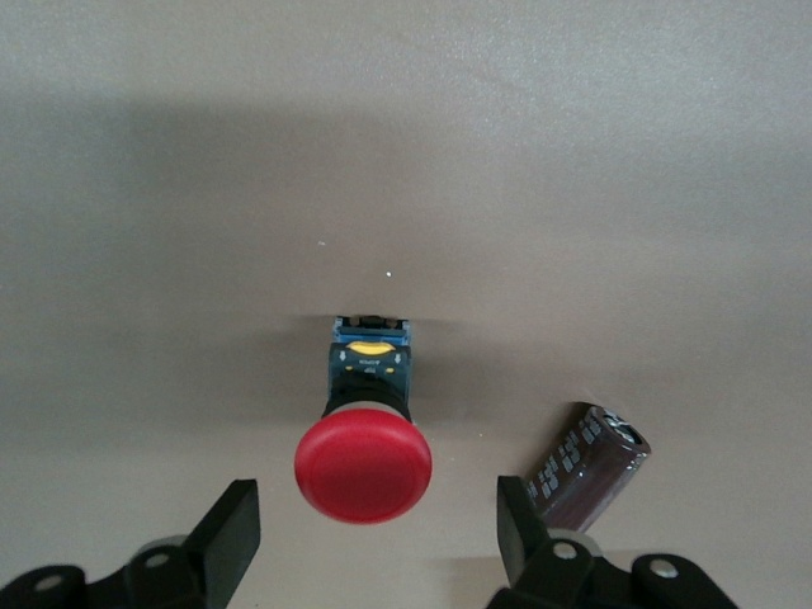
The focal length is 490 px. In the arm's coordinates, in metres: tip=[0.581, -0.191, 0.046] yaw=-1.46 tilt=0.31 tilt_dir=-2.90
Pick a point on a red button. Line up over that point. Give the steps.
Red button: pixel (363, 463)
Where the gripper would land: (380, 400)
Error right in the picture ≈ -0.003 m
Error up in the picture ≈ 0.028 m, after correcting for the viewing angle (in raw pixels, the point is below the landing spot)
Picture right, in the arm's axes = (cos(yaw), sin(yaw)) = (cos(-1.46), sin(-1.46)) = (0.111, -0.994)
Picture up, in the arm's axes = (-sin(yaw), cos(yaw)) = (0.994, 0.111)
Move = error right · picture right + error up · picture up = -0.003 · (0.111, -0.994) + 0.028 · (0.994, 0.111) = (0.027, 0.006) m
New position = tip + move = (0.581, -0.191) + (0.027, 0.006) = (0.608, -0.185) m
Distance to move = √(0.027² + 0.006²) = 0.028 m
Lined up already (within 0.02 m)? 0.028 ≥ 0.02, so no
